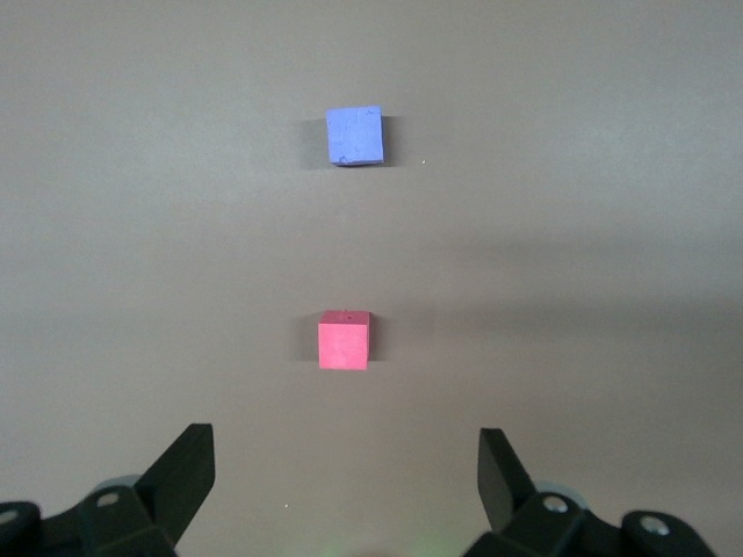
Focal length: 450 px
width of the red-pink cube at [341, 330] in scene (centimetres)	6.2
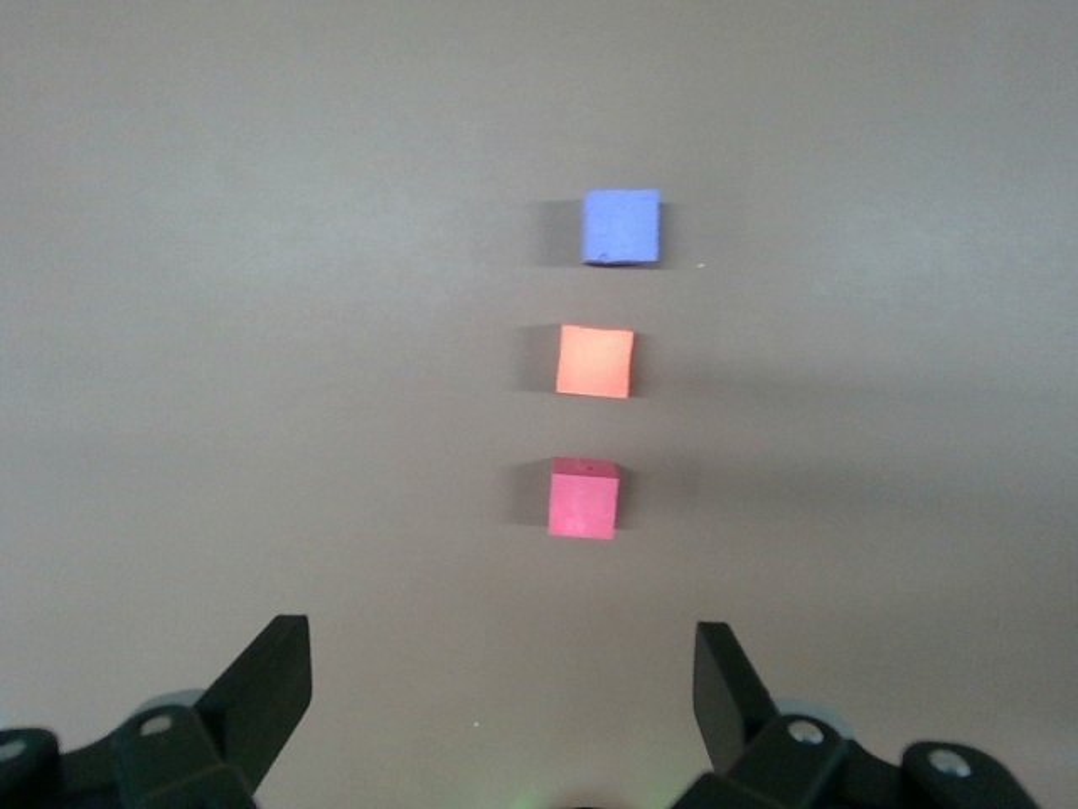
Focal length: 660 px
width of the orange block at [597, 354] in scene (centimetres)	6.1
